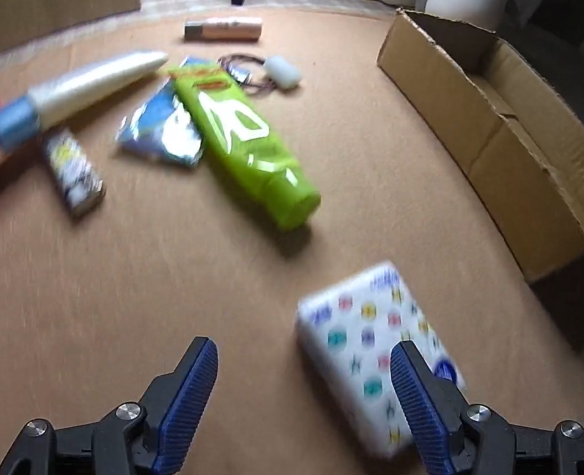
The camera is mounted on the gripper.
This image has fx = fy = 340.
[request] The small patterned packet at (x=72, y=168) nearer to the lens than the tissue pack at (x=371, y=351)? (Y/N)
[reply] N.
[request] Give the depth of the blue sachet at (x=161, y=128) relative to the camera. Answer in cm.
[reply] 20.0 centimetres.
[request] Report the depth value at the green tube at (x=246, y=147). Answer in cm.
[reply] 18.6 centimetres.
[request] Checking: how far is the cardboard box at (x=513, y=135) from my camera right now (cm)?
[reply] 18.7 centimetres.
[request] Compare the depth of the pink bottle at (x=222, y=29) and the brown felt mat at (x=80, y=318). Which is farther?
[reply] The pink bottle.
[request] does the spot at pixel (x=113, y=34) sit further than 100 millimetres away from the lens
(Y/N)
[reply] Y.
